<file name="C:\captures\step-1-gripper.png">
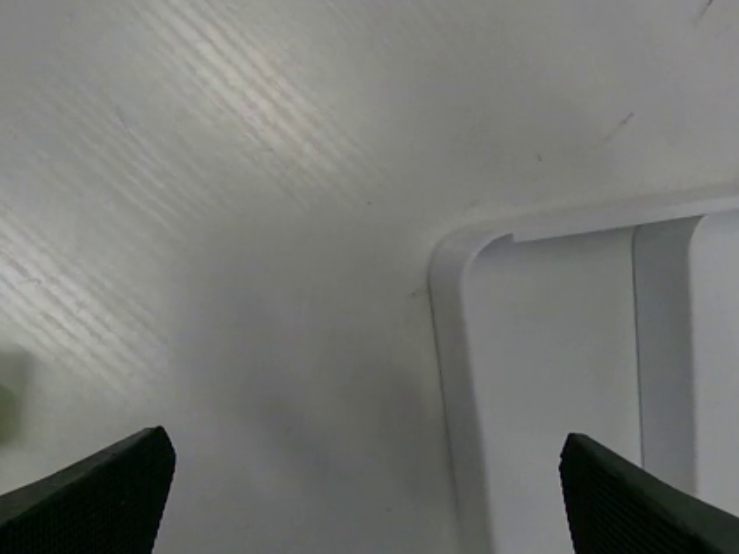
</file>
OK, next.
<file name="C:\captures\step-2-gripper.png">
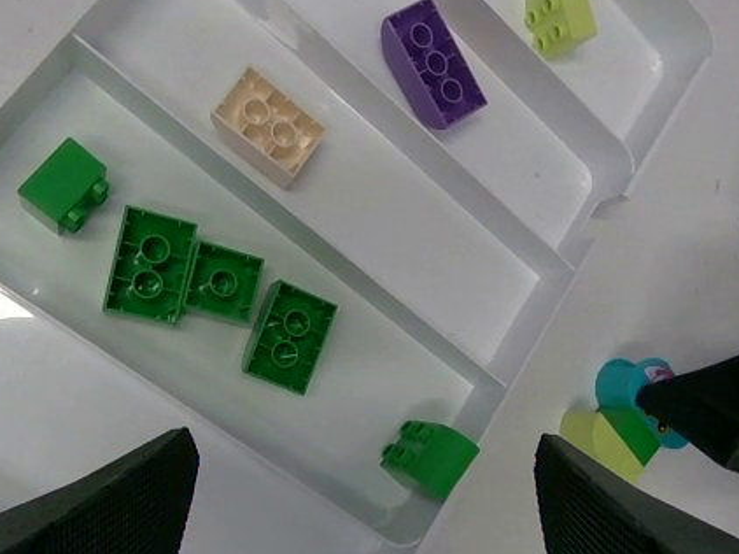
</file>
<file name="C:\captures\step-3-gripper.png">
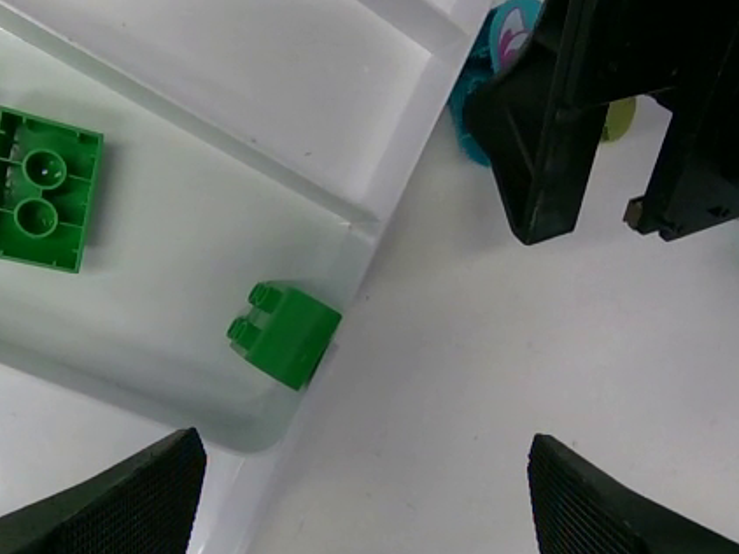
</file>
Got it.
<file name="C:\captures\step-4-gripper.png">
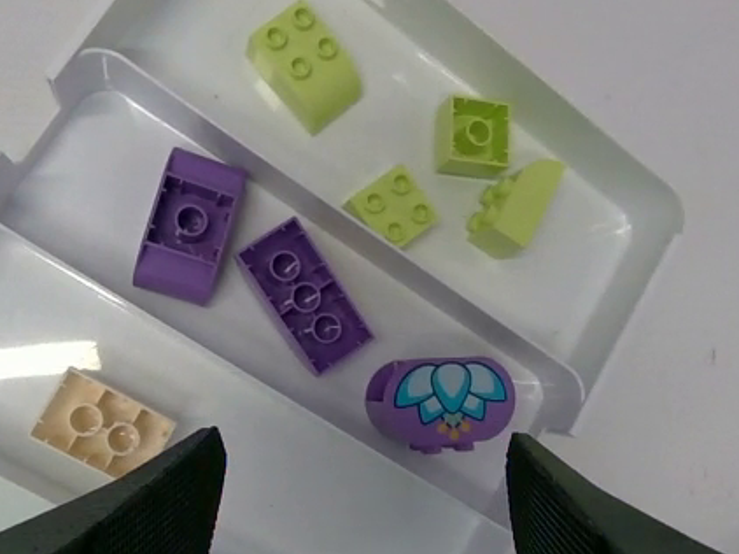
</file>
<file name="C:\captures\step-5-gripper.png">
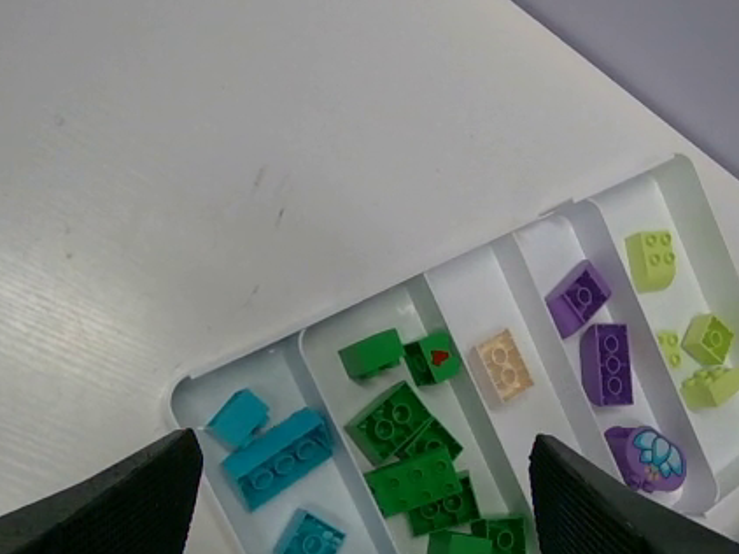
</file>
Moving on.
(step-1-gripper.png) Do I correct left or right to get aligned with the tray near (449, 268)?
right

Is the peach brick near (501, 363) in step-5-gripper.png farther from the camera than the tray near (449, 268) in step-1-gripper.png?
yes

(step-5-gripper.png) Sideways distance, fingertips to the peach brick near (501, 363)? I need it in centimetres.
right 8.2

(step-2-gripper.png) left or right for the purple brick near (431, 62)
right

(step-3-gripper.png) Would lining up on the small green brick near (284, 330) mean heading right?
no

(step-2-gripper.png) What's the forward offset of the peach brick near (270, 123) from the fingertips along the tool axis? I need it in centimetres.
21.6

